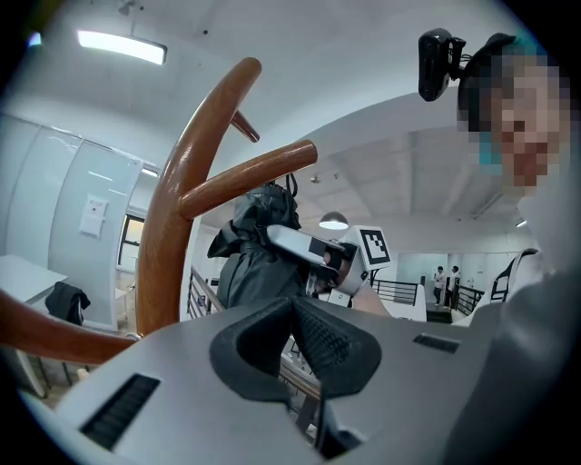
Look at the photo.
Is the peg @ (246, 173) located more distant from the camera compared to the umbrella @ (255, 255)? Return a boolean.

false

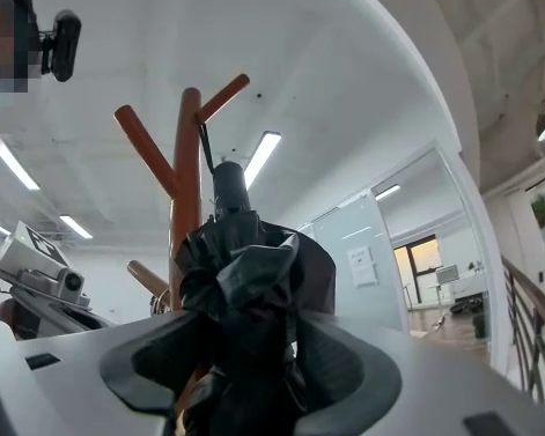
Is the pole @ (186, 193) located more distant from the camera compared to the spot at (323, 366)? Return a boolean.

true

